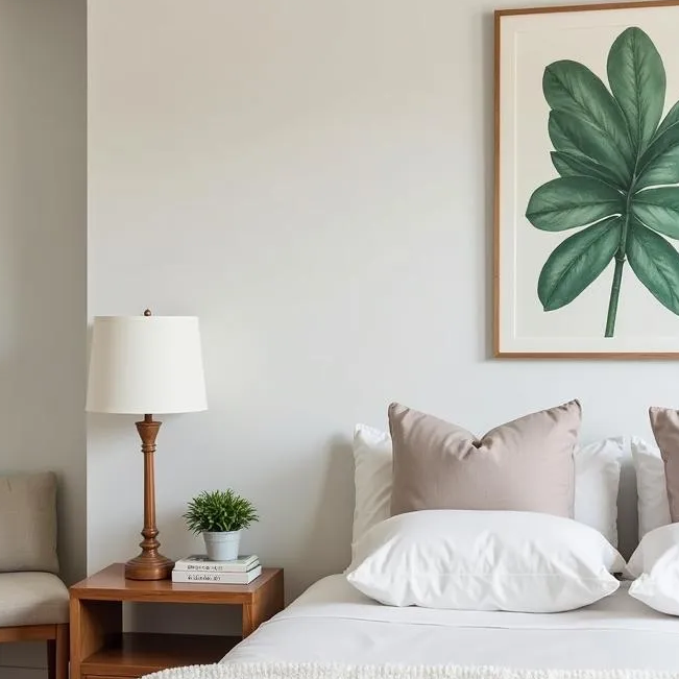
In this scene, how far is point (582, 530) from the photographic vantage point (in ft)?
9.82

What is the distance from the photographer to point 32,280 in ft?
13.9

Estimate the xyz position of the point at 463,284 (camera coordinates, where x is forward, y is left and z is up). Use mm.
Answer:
(3590, -358, 159)

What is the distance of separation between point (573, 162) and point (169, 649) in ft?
5.97

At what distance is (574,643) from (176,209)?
185 cm

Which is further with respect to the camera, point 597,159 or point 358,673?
point 597,159

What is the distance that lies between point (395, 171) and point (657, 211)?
0.75 meters

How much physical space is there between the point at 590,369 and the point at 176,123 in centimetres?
143

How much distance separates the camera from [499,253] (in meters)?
3.54

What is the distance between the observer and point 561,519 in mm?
3028

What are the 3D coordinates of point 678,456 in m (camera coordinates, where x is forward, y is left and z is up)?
(3.11, -0.85, -0.29)

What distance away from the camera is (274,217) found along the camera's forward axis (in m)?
3.69

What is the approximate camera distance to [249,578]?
3433mm

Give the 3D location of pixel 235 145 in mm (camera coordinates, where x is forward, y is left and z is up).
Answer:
(3718, 310, 574)

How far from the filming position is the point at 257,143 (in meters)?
3.71

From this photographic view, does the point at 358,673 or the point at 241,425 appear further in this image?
the point at 241,425

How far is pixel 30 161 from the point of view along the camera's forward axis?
13.9ft

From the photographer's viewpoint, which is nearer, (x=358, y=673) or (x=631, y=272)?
(x=358, y=673)

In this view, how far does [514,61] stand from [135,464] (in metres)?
1.63

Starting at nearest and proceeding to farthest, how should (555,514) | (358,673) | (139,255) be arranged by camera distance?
(358,673)
(555,514)
(139,255)

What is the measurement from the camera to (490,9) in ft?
11.7

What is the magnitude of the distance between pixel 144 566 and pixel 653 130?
1.88 meters

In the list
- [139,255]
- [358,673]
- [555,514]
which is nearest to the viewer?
[358,673]
